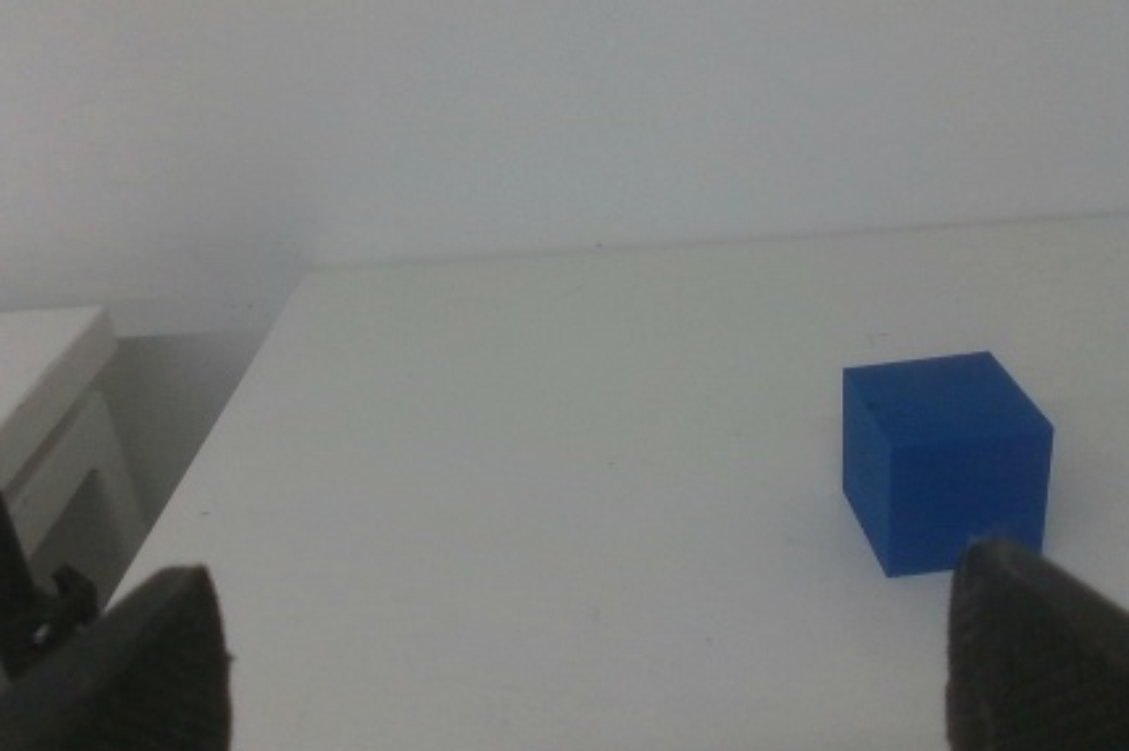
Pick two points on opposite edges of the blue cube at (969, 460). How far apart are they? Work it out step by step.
Physical span ≈ 6.9 cm
Endpoints: (844, 475), (1050, 451)
Apparent span = √((1050 - 844)² + (475 - 451)²) = 207 px
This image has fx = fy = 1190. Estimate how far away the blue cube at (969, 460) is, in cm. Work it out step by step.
Distance = focal length · physical span / apparent span = 1190 · 6.9 / 207 = 39.7 cm
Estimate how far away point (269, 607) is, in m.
0.409
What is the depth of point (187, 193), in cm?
65.1
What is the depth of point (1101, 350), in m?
0.503
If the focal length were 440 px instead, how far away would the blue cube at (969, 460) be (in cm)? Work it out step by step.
Distance = focal length · physical span / apparent span = 440 · 6.9 / 207 = 14.7 cm
